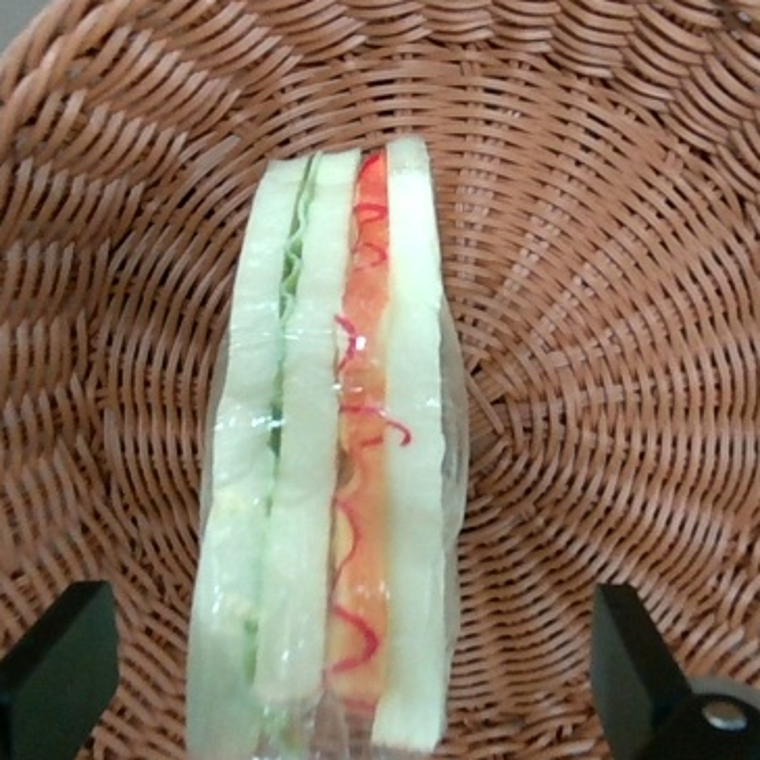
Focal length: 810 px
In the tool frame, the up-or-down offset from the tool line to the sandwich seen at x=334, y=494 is 2.1 cm up.
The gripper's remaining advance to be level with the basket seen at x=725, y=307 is 8.9 cm.
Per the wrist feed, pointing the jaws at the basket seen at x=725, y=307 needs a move up.
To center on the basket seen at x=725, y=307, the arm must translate right.
